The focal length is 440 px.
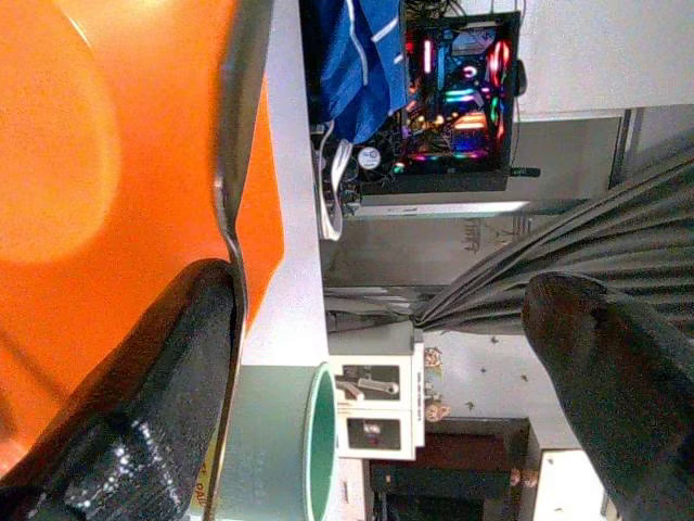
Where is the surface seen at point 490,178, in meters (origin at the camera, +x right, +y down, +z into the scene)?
(0.361, -0.193, 1.085)

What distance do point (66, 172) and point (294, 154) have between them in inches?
13.35

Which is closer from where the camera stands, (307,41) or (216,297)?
(216,297)

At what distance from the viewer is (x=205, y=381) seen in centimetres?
7.4

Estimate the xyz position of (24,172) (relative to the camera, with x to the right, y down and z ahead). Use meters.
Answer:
(-0.102, -0.027, 0.139)

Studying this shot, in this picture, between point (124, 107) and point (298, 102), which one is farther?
point (298, 102)

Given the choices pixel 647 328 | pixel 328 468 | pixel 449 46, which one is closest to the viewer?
pixel 647 328

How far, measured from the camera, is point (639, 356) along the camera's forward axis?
2.61 inches

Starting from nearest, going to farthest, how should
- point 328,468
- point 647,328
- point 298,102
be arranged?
point 647,328
point 328,468
point 298,102

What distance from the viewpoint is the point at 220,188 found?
3.84 inches

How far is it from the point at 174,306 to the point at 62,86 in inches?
4.88

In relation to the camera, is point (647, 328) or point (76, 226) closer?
point (647, 328)

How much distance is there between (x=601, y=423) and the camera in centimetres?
7.3

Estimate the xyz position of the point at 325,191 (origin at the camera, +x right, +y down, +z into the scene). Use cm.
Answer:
(-3.1, -10.3, 69.8)

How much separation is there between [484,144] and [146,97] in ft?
3.461

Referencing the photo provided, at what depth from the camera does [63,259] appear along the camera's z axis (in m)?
0.158

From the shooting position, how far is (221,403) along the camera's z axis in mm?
84

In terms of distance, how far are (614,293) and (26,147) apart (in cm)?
16.8

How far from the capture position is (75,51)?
157 mm

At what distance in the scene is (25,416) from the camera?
136mm

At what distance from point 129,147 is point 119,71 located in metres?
0.030

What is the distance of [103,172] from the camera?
0.174 meters
